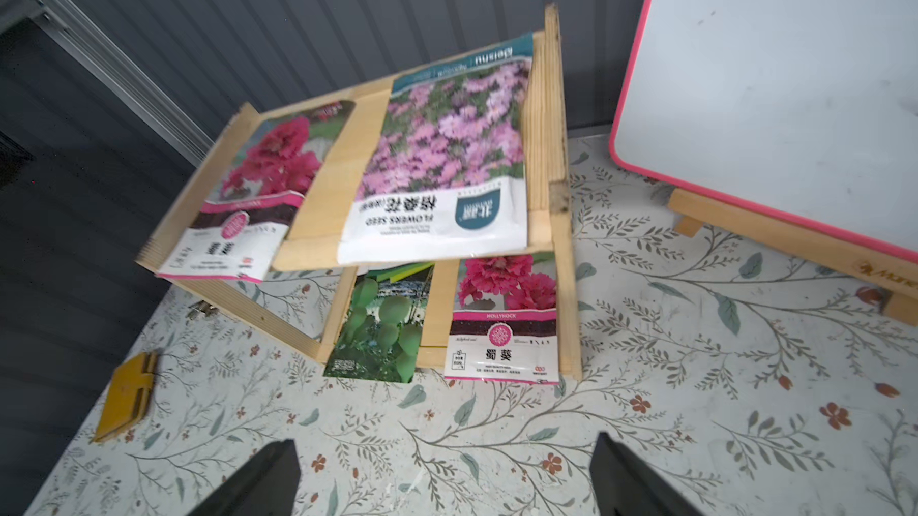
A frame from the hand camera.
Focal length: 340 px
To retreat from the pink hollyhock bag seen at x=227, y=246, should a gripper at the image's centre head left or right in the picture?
right
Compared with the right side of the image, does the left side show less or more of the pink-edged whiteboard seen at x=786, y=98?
less
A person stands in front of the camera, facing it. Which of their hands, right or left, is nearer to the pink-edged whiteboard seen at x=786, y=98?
left
